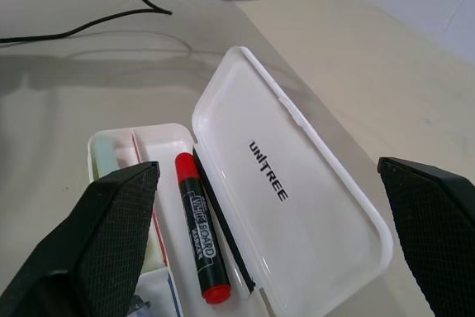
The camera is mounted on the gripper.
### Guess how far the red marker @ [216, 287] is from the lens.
Maybe 196 mm.

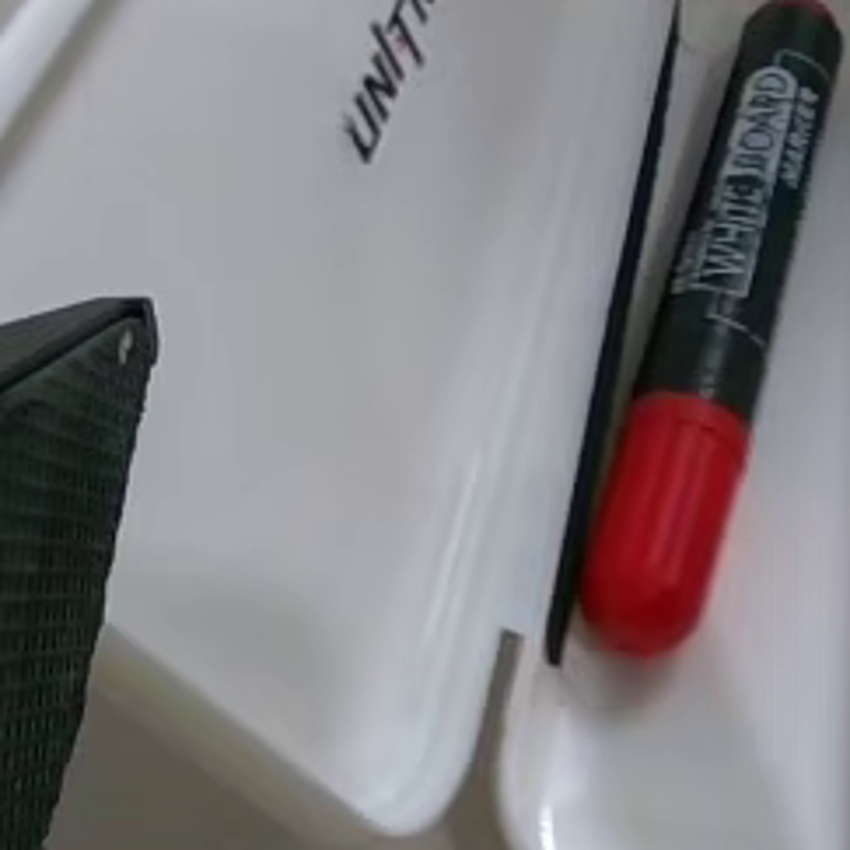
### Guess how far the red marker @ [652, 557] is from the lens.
Maybe 175 mm.

